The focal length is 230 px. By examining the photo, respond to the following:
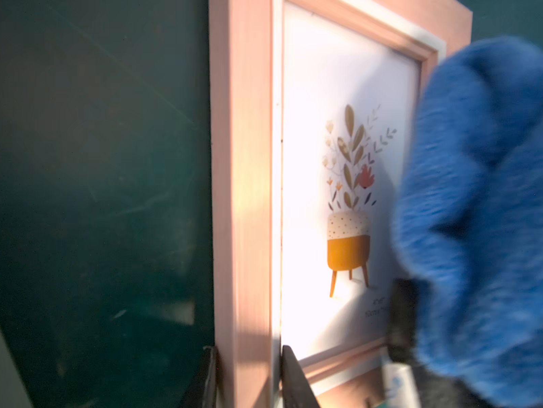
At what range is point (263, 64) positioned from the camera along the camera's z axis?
7.6cm

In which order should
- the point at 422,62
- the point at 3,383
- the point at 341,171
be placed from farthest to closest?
the point at 422,62, the point at 341,171, the point at 3,383

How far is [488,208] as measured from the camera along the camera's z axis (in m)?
0.07

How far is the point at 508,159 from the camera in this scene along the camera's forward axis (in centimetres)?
7.6

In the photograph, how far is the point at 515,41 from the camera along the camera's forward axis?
0.09 metres

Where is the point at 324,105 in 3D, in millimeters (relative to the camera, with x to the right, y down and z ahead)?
(23, -40, 104)

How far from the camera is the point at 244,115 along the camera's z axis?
73 millimetres

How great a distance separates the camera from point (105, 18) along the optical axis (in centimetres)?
7.0

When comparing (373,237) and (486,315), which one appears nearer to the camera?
(486,315)

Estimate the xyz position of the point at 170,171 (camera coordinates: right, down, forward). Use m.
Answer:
(-0.038, -0.011, 0.082)

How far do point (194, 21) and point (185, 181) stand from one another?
0.181 feet

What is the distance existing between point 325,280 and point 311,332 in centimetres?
2.4

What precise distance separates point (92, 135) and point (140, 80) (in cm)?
2.4

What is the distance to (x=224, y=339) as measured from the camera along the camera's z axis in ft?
0.26

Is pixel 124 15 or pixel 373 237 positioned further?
pixel 373 237

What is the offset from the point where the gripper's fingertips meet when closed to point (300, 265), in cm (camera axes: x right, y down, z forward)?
(2.2, -2.7, 1.0)

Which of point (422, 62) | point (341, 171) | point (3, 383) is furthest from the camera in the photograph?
point (422, 62)

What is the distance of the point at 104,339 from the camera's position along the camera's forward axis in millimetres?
74

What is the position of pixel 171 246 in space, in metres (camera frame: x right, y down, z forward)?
(-0.039, 0.015, 0.083)

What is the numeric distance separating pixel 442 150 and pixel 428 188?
1.6 centimetres

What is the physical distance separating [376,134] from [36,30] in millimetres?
136

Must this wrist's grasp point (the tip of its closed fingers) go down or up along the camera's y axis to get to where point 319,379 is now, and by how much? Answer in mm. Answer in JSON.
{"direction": "down", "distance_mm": 24}

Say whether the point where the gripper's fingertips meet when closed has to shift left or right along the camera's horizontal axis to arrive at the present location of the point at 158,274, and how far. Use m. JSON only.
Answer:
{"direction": "left", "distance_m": 0.033}

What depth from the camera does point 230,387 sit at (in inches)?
3.03

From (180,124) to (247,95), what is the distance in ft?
0.09

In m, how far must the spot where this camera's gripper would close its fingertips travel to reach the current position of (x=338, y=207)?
0.07

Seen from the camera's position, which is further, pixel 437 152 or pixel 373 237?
pixel 373 237
